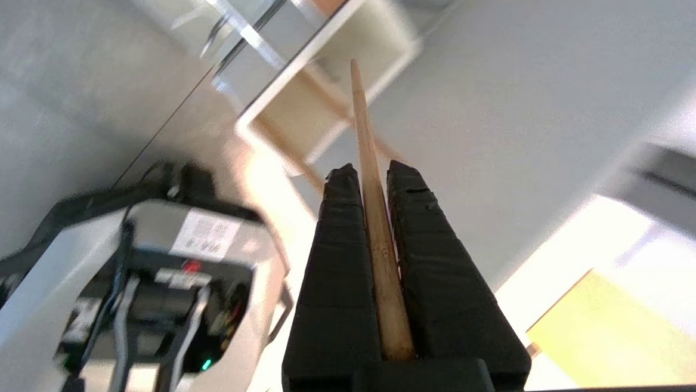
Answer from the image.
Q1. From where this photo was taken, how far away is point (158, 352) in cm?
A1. 81.8cm.

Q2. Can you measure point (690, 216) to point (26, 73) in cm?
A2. 101.5cm.

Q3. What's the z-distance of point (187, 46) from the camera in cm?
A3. 73.0cm.

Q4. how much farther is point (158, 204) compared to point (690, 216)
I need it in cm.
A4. 15.5cm.

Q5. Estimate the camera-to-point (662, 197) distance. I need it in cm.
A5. 51.6cm.

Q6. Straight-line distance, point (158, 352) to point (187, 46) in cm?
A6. 63.1cm.

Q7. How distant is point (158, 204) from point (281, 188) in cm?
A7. 39.2cm.

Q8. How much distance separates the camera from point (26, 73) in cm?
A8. 65.0cm.

